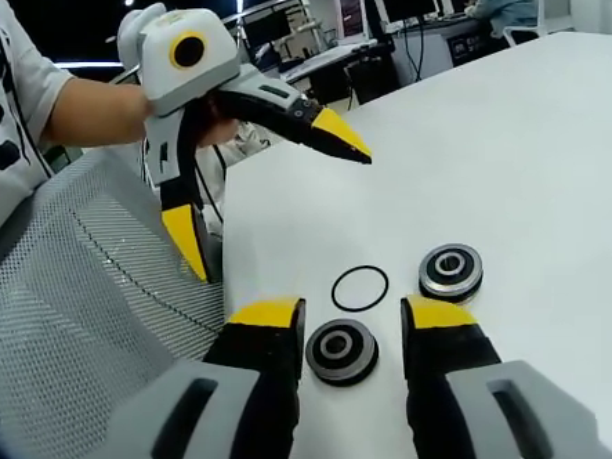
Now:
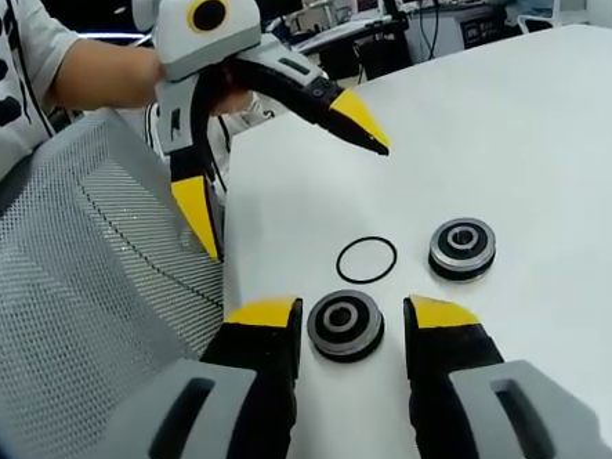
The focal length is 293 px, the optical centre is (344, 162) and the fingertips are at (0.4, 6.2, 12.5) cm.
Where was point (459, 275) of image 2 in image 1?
[448, 299]
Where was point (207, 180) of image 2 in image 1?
[195, 208]
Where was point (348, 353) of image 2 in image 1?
[344, 378]
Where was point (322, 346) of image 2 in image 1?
[320, 372]
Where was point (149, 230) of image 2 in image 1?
[148, 263]
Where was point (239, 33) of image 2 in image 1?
[218, 67]
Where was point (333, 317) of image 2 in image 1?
[329, 345]
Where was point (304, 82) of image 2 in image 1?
[285, 105]
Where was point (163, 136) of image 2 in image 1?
[153, 168]
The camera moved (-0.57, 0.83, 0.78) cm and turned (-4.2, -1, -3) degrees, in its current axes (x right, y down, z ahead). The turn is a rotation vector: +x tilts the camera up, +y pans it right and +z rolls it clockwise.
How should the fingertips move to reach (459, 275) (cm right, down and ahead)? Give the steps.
Match in image 1: (448, 299)
Lens distortion: large, but it has little effect on this depth
Corrected for the turn = (448, 299) rotated by (4.2, 1, 3) degrees = (444, 280)
Shift in x = 444 - 459 = -15 px
Pixels from centre = 444 - 344 = 100 px
Depth = (focal length × move right - pixels from centre × move ahead) / shift = (293 × (-0.57) - 100 × 0.78) / (-15) = (-167.01 - 78) / (-15) = -245.01 / (-15) = 16.3 cm
Right of the camera ≈ 7.2 cm
Down from the camera ≈ 7.0 cm
From the fingertips = (right, down, depth) - fingertips = (7.2, 7.0, 16.3) - (0.4, 6.2, 12.5) = (6.8, 0.8, 3.8) cm
Would the fingertips close on that exact spot? no
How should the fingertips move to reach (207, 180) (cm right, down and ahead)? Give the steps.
Match in image 1: (195, 208)
Lens distortion: too large to triangulate
Depth ≈ 15.7 cm
Right of the camera ≈ -7.9 cm
Down from the camera ≈ 1.0 cm
From the fingertips = (right, down, depth) - fingertips = (-7.9, 1.0, 15.7) - (0.4, 6.2, 12.5) = (-8.3, -5.2, 3.2) cm
Would the fingertips close on that exact spot? no
